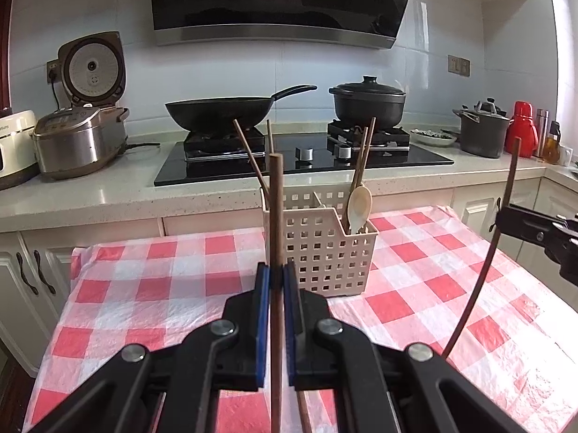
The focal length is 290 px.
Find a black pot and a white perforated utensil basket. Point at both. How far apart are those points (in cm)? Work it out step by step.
Black pot: pixel (365, 100), depth ≈ 77.2 cm
White perforated utensil basket: pixel (333, 261), depth ≈ 37.0 cm
Difference in the image plane ≈ 40.9 cm
Depth difference = 77.2 - 37.0 = 40.2 cm
Straight-line distance = √(difference in the image plane² + depth difference²) = √(40.9² + 40.2²) = 57.3 cm
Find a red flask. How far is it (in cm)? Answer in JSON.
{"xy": [521, 128], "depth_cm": 86.5}
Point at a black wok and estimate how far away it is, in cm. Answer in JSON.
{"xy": [211, 117], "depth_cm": 69.1}
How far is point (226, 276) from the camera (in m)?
0.453
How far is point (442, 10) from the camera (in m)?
1.046
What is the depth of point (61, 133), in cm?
58.7
